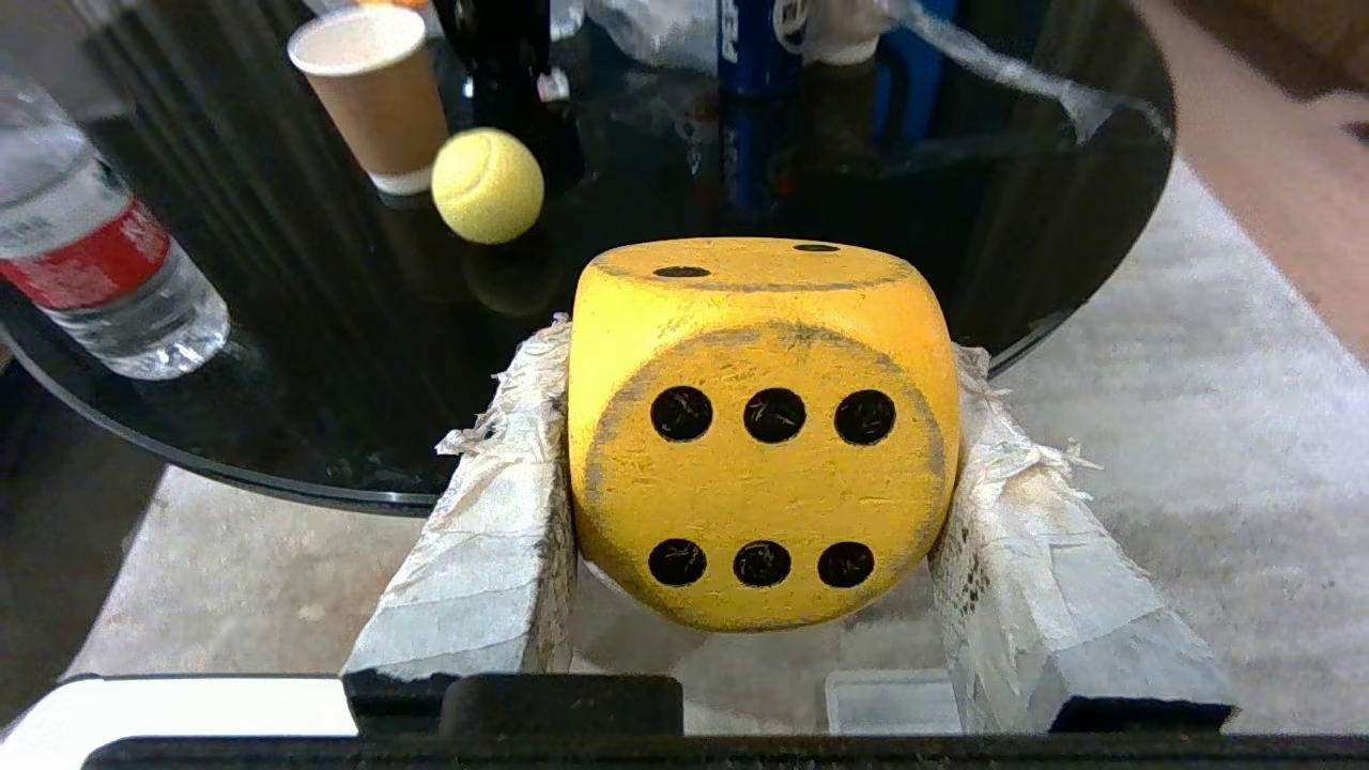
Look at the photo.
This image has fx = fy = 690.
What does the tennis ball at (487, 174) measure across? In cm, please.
6.4
